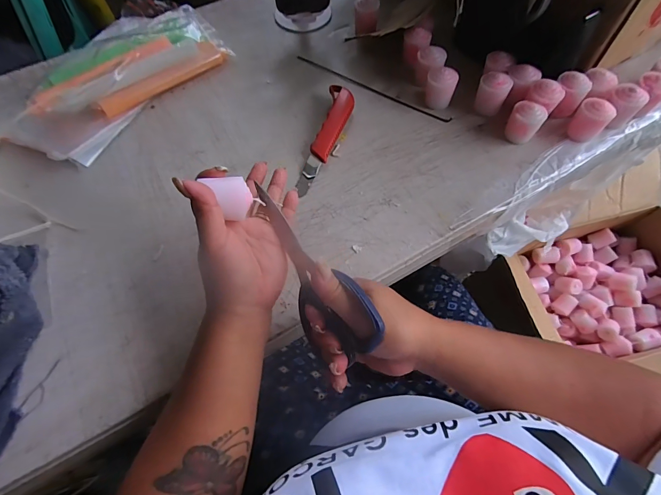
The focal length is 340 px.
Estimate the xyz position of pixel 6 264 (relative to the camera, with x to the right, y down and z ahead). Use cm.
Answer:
(-33.0, 1.7, 35.0)

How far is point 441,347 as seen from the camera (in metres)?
0.259

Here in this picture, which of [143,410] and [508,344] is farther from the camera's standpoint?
[143,410]

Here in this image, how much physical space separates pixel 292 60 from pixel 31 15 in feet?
2.716

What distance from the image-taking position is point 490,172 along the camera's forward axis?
1.373 ft

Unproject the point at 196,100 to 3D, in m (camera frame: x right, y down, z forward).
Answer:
(-0.194, -0.214, 0.498)

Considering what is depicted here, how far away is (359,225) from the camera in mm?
392

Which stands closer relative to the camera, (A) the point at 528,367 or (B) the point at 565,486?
(B) the point at 565,486

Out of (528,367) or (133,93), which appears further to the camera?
(133,93)

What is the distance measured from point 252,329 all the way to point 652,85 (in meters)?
0.539

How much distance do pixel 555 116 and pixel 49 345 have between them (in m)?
0.640

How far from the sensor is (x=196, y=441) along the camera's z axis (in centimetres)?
25.9

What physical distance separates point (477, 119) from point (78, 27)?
1.207 metres

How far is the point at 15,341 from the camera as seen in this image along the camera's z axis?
330mm

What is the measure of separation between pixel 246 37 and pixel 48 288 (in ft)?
1.509

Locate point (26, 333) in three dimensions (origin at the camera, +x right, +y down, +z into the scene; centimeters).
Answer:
(-30.0, 8.5, 34.0)

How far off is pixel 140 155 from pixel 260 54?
24.7 centimetres

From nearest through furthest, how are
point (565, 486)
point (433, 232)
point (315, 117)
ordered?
point (565, 486) < point (433, 232) < point (315, 117)

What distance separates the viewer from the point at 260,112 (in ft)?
1.580

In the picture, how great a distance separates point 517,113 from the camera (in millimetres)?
413

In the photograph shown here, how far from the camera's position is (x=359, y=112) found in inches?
18.59

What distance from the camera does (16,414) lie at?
1.038 ft

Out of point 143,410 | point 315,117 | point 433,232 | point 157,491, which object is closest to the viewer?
point 157,491
